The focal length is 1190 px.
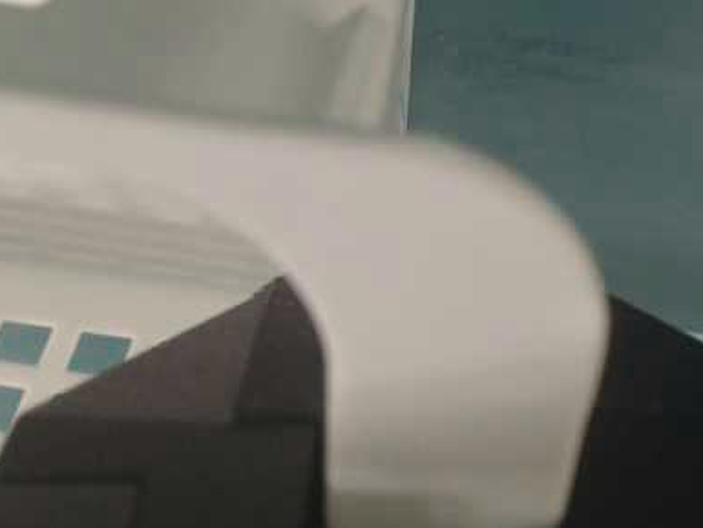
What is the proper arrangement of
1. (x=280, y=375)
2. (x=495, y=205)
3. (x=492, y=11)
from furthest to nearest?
(x=492, y=11)
(x=280, y=375)
(x=495, y=205)

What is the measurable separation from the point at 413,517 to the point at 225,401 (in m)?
0.02

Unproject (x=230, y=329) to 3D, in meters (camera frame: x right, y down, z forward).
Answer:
(-0.012, 0.006, 0.118)

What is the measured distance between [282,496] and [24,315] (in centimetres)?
16.8

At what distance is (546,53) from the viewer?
0.20 m

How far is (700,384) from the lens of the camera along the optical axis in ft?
0.35

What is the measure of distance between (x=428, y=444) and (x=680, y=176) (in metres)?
0.14

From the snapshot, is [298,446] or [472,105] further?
[472,105]

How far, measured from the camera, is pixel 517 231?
7.9 centimetres

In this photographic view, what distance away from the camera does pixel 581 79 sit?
0.20 metres

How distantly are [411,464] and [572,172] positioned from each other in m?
0.13

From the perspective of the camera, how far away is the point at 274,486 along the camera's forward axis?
0.09 metres

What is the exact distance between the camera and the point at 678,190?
21.5 centimetres

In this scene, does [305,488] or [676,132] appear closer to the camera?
[305,488]

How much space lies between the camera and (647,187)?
21.5 centimetres

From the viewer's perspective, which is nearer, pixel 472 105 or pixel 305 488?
pixel 305 488

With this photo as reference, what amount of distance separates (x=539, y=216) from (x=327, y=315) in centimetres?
1.6

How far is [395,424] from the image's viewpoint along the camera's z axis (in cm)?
8.8

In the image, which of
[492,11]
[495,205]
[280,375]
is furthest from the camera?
[492,11]

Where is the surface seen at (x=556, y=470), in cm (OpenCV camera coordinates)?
(1.5, 1.5, 8.8)

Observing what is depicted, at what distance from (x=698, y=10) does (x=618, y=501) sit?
0.404ft

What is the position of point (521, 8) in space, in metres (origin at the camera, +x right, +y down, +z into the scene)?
(0.028, -0.043, 0.197)

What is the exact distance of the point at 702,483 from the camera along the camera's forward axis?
93 mm
